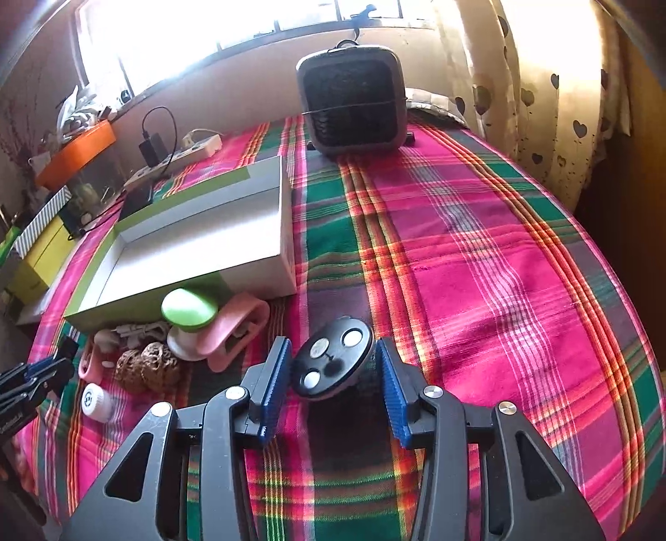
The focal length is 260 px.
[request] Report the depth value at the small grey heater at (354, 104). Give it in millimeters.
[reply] Looks like 228 millimeters.
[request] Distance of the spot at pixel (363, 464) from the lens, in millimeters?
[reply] Depth: 93 millimeters.
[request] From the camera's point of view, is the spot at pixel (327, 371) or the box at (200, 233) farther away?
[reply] The box at (200, 233) sits farther back.
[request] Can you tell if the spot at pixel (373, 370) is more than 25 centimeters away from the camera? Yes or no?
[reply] No.
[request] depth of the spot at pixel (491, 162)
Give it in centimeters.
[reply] About 24.1 centimeters.
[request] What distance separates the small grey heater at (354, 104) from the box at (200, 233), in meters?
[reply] Estimated: 0.211 meters.
